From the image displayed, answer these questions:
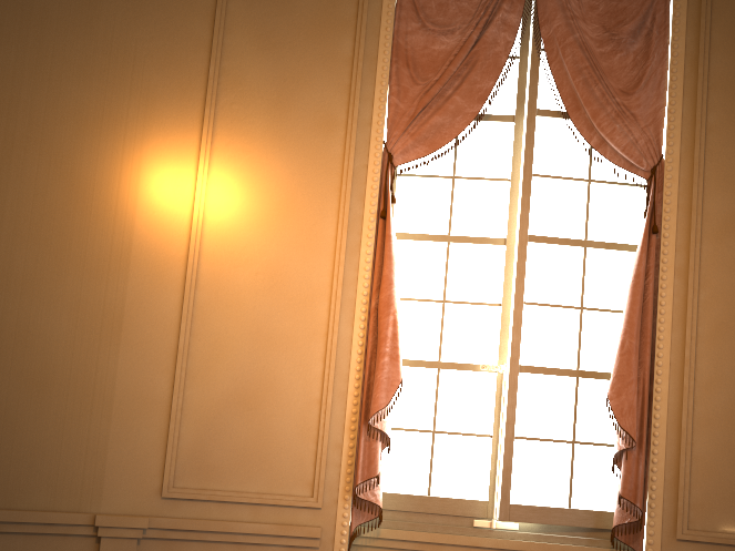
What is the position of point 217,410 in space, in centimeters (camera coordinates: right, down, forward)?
(-66, 60, 437)

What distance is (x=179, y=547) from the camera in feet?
13.9

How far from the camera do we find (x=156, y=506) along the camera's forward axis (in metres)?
4.24

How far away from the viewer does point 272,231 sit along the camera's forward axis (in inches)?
179

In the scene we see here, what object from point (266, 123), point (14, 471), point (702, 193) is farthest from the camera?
point (266, 123)

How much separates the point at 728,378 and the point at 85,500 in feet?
9.14

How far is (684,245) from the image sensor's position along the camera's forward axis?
4.34m

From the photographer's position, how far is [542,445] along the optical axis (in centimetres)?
447

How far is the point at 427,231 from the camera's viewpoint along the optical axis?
4838mm

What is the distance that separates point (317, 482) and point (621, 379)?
56.0 inches

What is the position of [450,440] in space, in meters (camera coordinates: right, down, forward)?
(0.40, 0.79, 4.62)

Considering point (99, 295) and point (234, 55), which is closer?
point (99, 295)

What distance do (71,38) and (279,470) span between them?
209 centimetres

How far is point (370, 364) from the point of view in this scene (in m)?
4.42

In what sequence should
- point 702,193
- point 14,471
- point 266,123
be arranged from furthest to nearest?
point 266,123, point 702,193, point 14,471

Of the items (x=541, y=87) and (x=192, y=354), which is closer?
(x=192, y=354)

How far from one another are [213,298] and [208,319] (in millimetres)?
97

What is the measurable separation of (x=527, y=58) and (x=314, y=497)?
237 centimetres

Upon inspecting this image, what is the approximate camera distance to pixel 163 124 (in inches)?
177

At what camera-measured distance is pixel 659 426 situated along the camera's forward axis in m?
4.21

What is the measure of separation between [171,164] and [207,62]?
0.51m

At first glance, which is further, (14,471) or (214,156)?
(214,156)

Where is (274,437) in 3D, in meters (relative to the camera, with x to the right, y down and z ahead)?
(-0.42, 0.73, 4.40)
